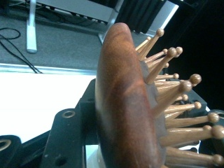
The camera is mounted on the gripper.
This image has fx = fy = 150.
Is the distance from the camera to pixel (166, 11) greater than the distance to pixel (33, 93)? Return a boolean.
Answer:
True
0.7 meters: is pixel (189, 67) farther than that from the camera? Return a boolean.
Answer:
True
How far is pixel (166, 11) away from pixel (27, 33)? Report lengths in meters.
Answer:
1.90 meters.
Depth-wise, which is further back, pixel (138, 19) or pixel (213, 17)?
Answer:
Pixel (138, 19).
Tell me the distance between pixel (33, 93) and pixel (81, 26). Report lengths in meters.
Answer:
1.67 meters.
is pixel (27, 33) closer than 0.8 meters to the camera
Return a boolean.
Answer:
False
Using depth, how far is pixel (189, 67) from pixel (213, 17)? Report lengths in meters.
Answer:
0.40 meters.
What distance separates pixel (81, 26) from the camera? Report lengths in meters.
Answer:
1.80 meters.
